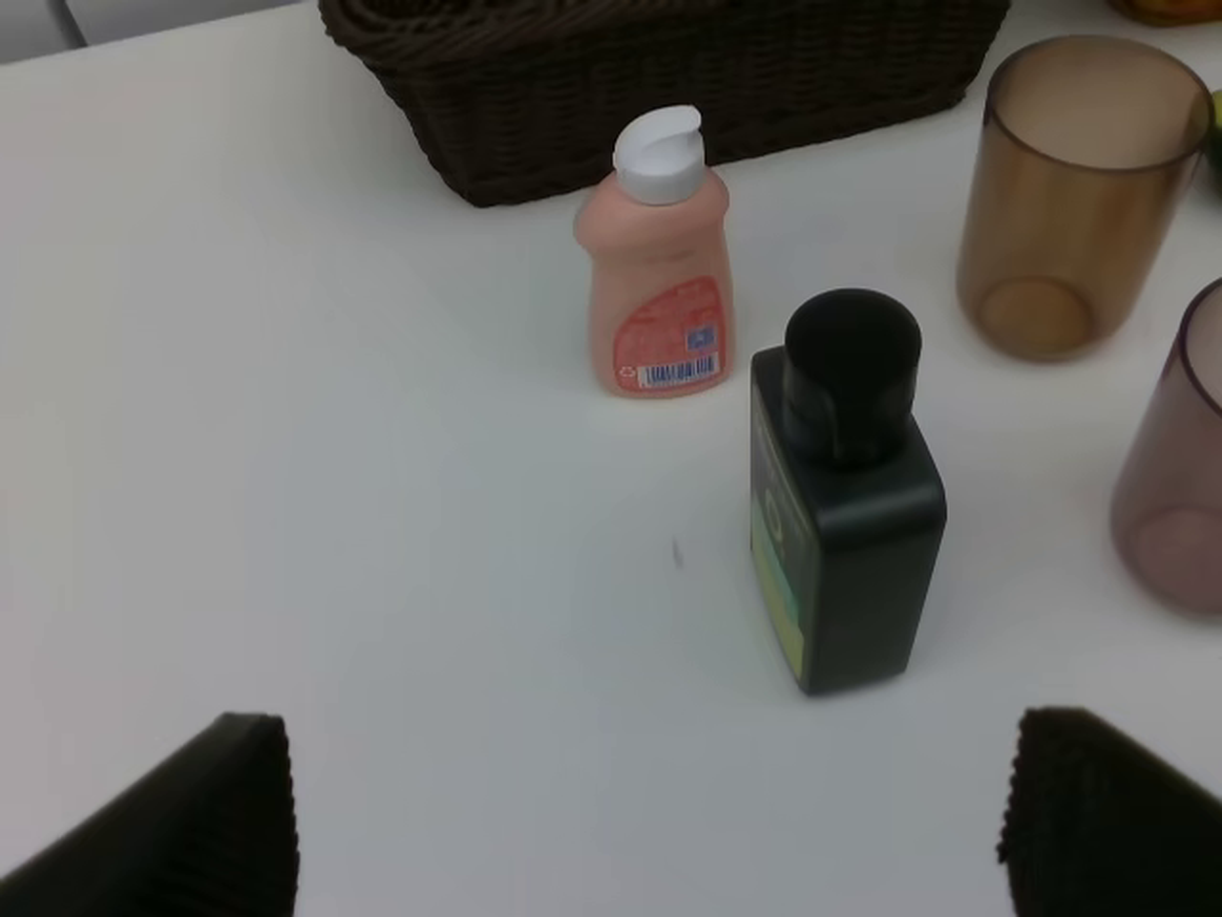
what length is the cup at (1096,123)
Report lengths in cm. Digits only.
11.2
How far from the camera would you say the bottle at (846,486) is? Report lengths in cm. Digits only.
28.9
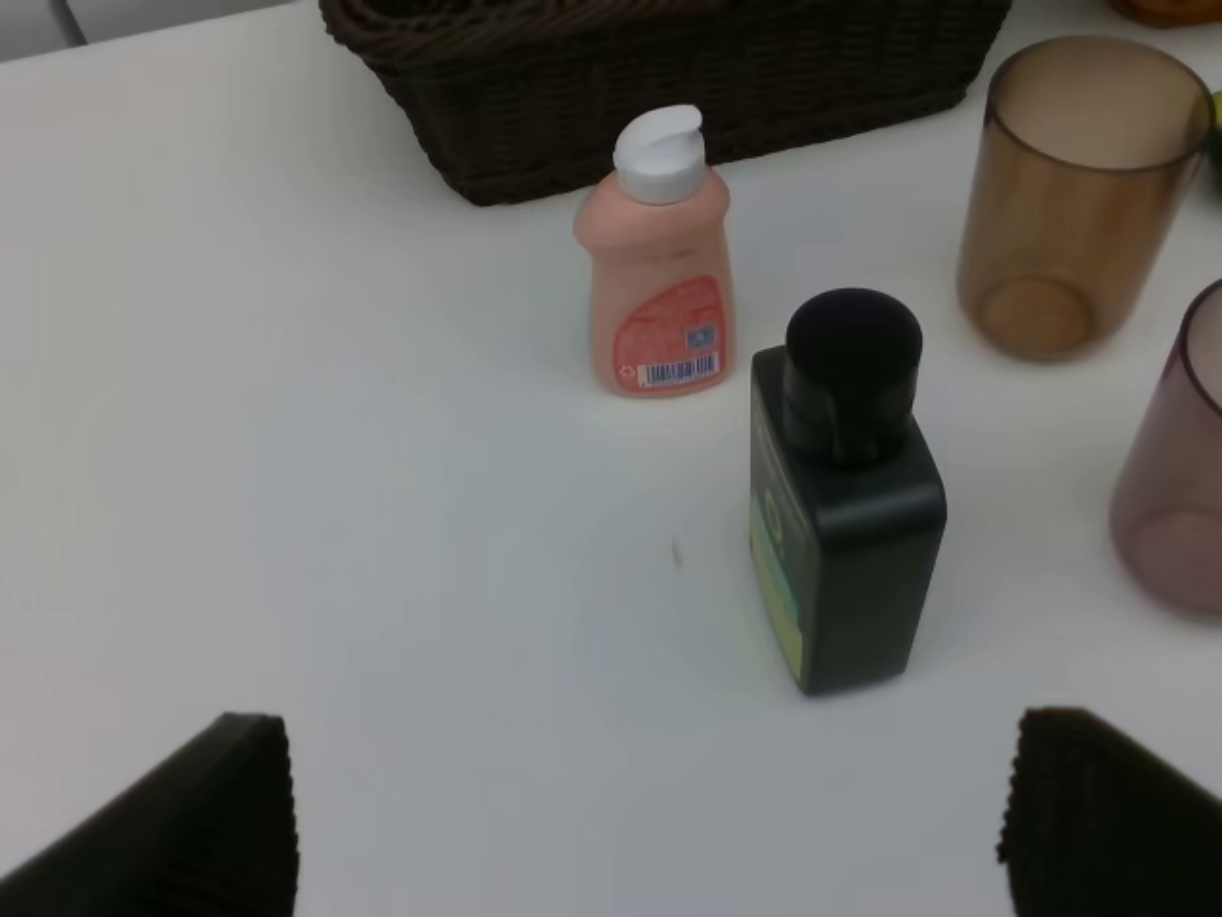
How far from the camera would you say the cup at (1096,123) is? Report lengths in cm. Digits only.
41.1
